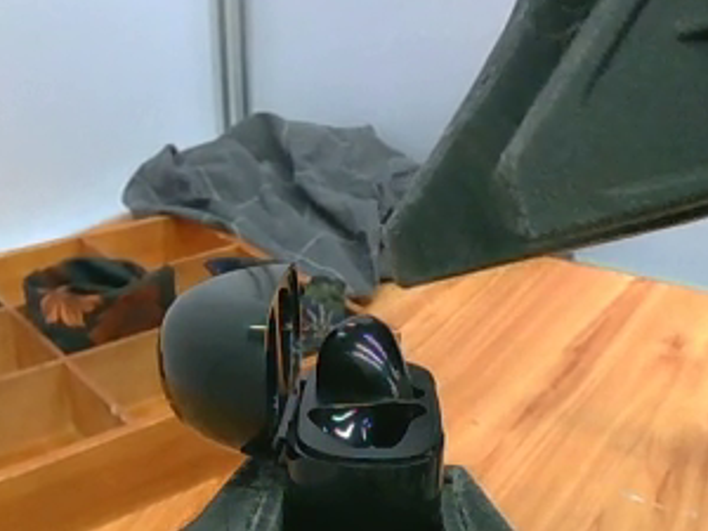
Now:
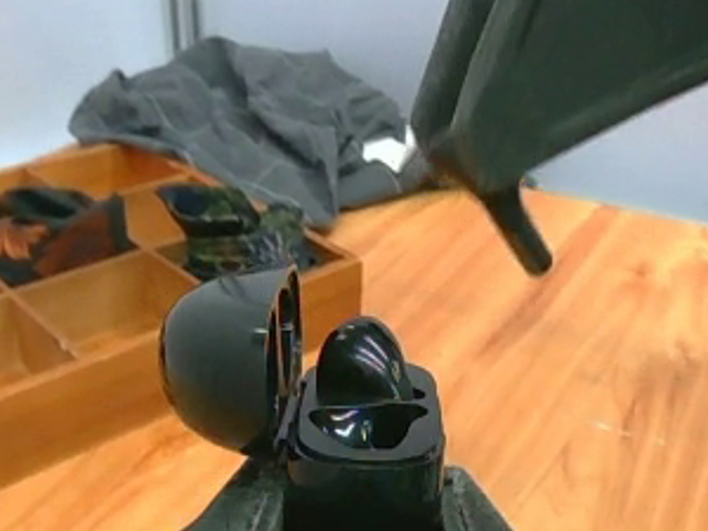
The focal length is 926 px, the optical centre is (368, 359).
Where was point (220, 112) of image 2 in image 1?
[267, 185]
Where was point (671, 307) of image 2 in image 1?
[706, 380]
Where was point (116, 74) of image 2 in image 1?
[169, 148]
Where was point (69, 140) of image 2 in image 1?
[123, 211]
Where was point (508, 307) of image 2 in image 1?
[544, 378]
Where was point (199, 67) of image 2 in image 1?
[247, 141]
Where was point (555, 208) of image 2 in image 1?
[592, 280]
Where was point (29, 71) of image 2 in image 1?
[86, 145]
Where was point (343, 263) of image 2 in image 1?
hidden
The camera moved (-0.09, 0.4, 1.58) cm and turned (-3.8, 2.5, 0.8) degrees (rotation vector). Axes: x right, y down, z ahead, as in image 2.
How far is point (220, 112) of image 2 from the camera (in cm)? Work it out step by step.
In image 1: (267, 185)
Lens distortion: small
Corrected for the turn = (267, 185) rotated by (3.8, -2.5, -0.8) degrees = (221, 121)
Disparity in y = 121 − 112 = 9 px, too small to triangulate
Depth ≈ 73.8 cm
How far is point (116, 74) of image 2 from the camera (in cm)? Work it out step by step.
In image 1: (169, 148)
Lens distortion: small
Corrected for the turn = (169, 148) rotated by (3.8, -2.5, -0.8) degrees = (119, 83)
Disparity in y = 83 − 74 = 9 px, too small to triangulate
Depth ≈ 73.3 cm
